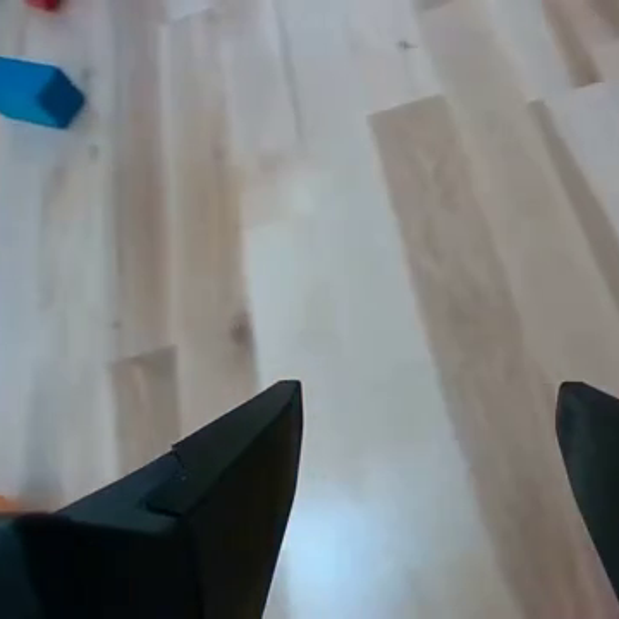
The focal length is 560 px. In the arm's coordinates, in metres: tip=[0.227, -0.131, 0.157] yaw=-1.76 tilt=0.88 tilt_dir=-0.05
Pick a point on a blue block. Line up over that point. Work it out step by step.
Blue block: at (26, 88)
Going straight down, the gripper lands at: (463, 529)
Error right in the picture ≈ -0.264 m
Error up in the picture ≈ 0.270 m
Picture right, in the arm's axes = (cos(yaw), sin(yaw)) = (cos(-1.76), sin(-1.76)) = (-0.188, -0.982)
Picture up, in the arm's axes = (-sin(yaw), cos(yaw)) = (0.982, -0.188)
Move = error right × picture right + error up × picture up = -0.264 × (-0.188, -0.982) + 0.270 × (0.982, -0.188) = (0.315, 0.208) m
Goal = tip + move = (0.227, -0.131) + (0.315, 0.208) = (0.542, 0.077) m
Length of the move = √(0.315² + 0.208²) = 0.377 m
Lined up to begin with (within 0.02 m)? 0.377 ≥ 0.02, so no
